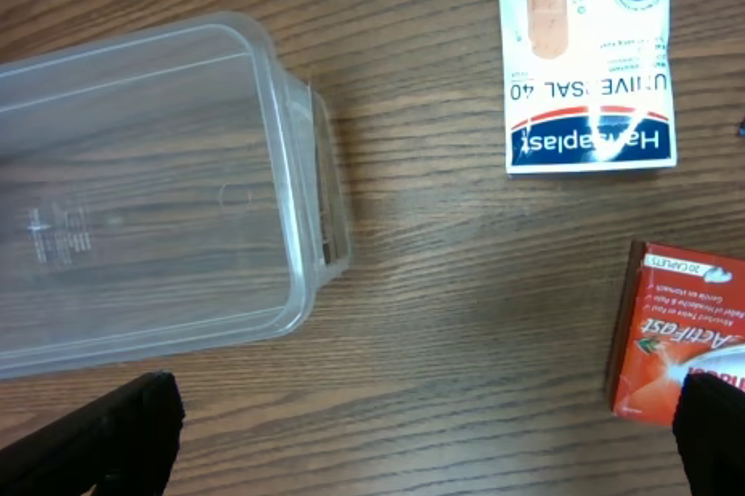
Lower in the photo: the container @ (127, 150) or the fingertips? the fingertips
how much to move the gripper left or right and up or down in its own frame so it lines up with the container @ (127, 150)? 186 mm to the left, 29 mm down
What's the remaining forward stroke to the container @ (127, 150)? 240 mm
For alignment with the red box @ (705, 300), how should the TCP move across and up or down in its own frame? 134 mm to the right, 70 mm down
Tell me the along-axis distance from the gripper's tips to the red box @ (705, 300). 135 mm
